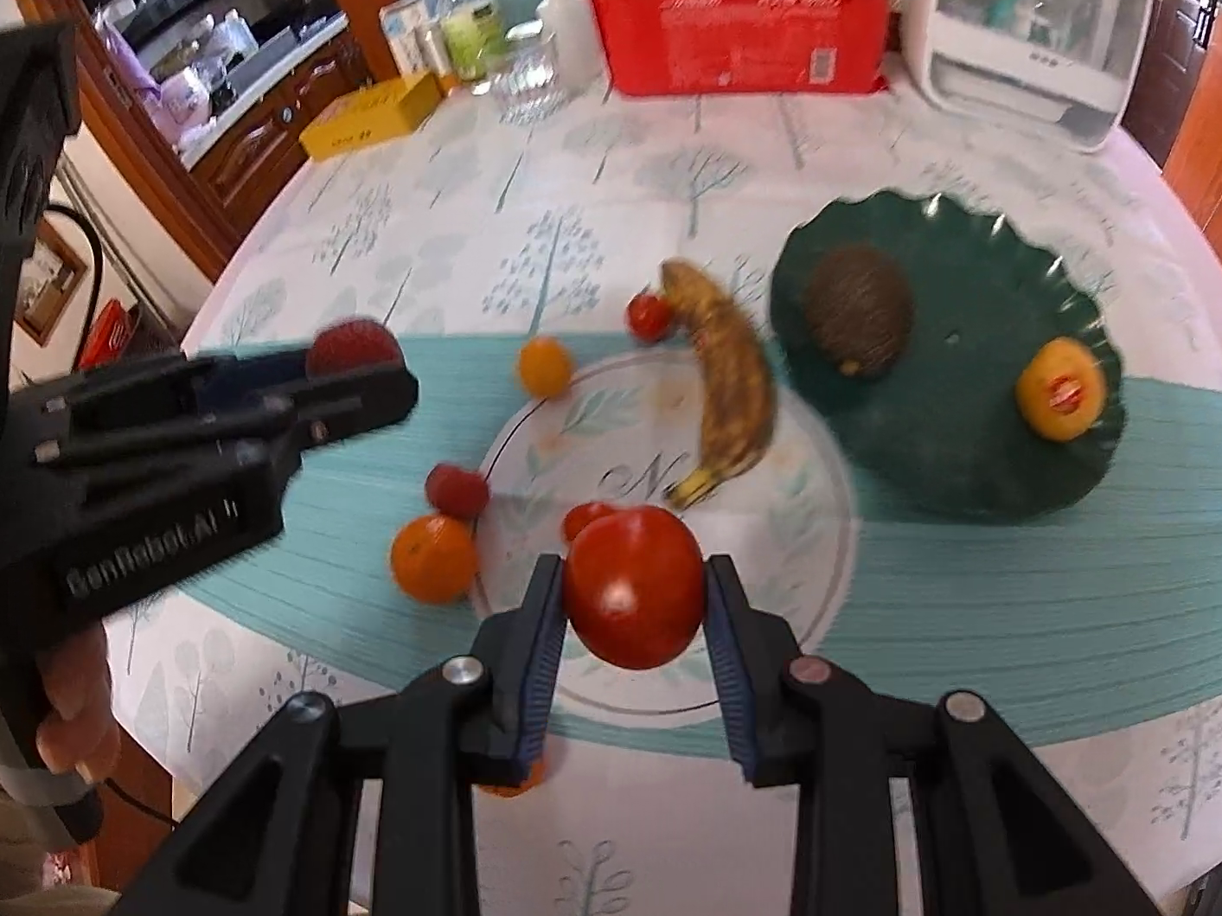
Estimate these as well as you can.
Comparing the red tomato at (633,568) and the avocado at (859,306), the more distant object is the avocado.
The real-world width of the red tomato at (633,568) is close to 30 mm.
